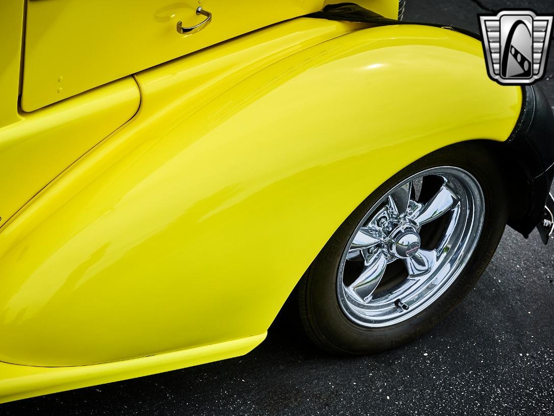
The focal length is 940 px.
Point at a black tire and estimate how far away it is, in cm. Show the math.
Position in the image: (397, 334)
Edges: (315, 342), (499, 171)
Span in the image = √((499 − 315)² + (342 − 171)²) = 251 px
True span ≈ 59.9 cm
Depth = focal length × true span ÷ span in the image = 940 × 59.9 ÷ 251 = 224.3 cm
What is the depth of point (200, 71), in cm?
192.7
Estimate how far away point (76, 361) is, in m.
1.880
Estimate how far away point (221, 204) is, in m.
1.864
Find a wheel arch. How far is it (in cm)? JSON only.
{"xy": [220, 198], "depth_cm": 186.1}
